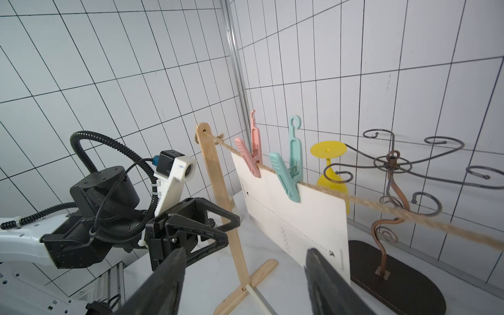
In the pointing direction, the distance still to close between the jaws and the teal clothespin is 77 mm.
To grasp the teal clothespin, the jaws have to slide right.
